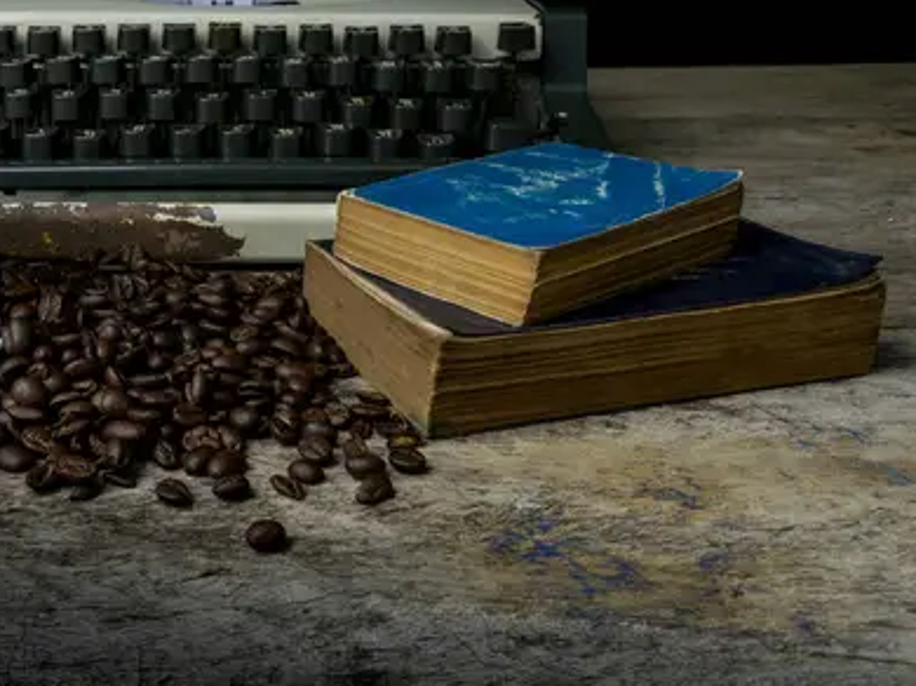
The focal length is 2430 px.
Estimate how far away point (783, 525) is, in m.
0.763
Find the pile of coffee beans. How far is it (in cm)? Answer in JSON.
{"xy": [153, 381], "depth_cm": 83.5}
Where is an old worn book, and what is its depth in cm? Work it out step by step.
Pixel: (611, 339)
Edge pixels: (348, 358), (879, 315)
Size in pixels = sqrt((879 - 348)^2 + (358 - 315)^2) = 533 px
True size: about 18.4 cm
Depth = focal length * true size / size in pixels = 2430 * 18.4 / 533 = 83.9 cm
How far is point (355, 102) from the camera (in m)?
1.054
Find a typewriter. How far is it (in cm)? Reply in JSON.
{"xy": [219, 81], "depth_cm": 105.9}
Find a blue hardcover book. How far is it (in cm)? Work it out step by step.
Pixel: (539, 229)
Edge pixels: (337, 238), (736, 214)
Size in pixels = sqrt((736 - 337)^2 + (238 - 214)^2) = 400 px
True size: about 14.0 cm
Depth = focal length * true size / size in pixels = 2430 * 14.0 / 400 = 85.0 cm
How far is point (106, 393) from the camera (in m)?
0.821
